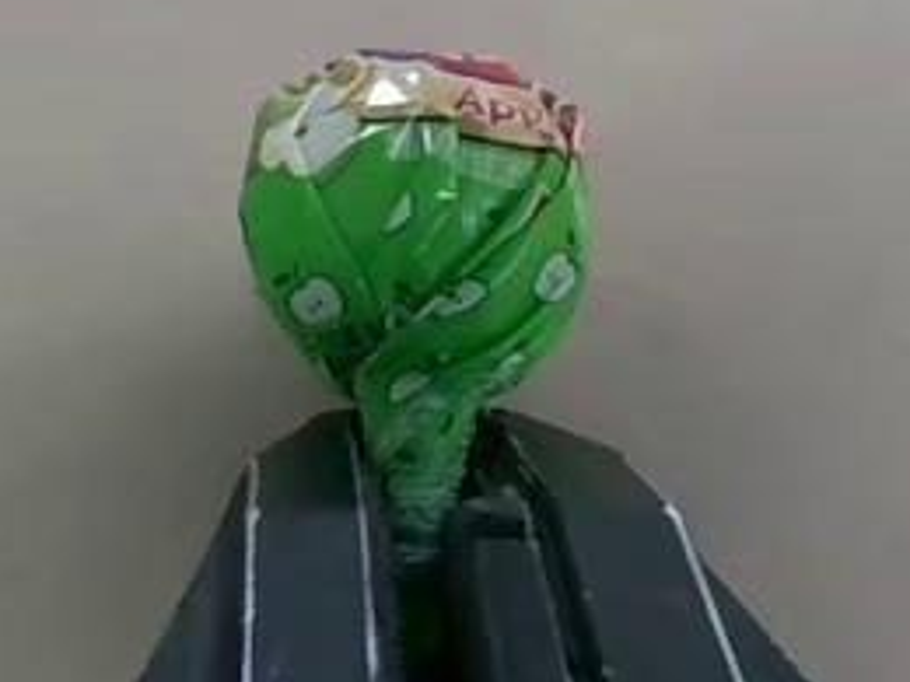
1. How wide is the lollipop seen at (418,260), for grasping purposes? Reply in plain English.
Roughly 2.1 cm.
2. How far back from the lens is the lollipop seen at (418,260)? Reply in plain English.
Its depth is about 8.5 cm.
